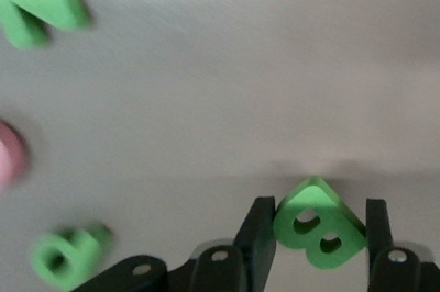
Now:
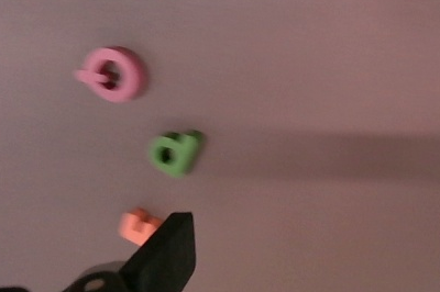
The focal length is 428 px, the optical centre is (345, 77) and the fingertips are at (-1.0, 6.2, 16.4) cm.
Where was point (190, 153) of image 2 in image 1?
[89, 260]
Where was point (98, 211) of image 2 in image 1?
out of view
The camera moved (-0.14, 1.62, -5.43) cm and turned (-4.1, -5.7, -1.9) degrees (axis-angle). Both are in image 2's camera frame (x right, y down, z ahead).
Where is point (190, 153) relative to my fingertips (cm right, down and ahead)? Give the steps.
Match in image 1: (89, 260)
Lens distortion: small
Without the rotation = (89, 260) rotated by (4.1, 5.7, 1.9) degrees = (144, 209)
Shift in y = 209 - 153 = 56 px
Pixels from centre = 209 - 77 = 132 px
Depth = (focal length * move down - pixels from centre * move ahead) / shift = (428 * 1.62 - 132 * (-5.43)) / 56 = (693.36 - (-716.76)) / 56 = 1410.12 / 56 = 25.2 cm
Right of the camera = (x - centre x) * depth / focal length = (190 - 345) * 25.2 / 428 = -9.1 cm
Down from the camera = (y - centre y) * depth / focal length = (153 - 77) * 25.2 / 428 = 4.5 cm
Offset = (right, down, depth) - fingertips = (-9.1, 4.5, 25.2) - (-1.0, 6.2, 16.4) = (-8.1, -1.7, 8.8) cm
Between the fingers? no
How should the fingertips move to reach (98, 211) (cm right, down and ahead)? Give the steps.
Match in image 1: out of view, so can't triangulate
Depth ~ 28.4 cm
Right of the camera ~ -16.6 cm
Down from the camera ~ 9.0 cm
Offset = (right, down, depth) - fingertips = (-16.6, 9.0, 28.4) - (-1.0, 6.2, 16.4) = (-15.6, 2.8, 12.0) cm
Between the fingers? no
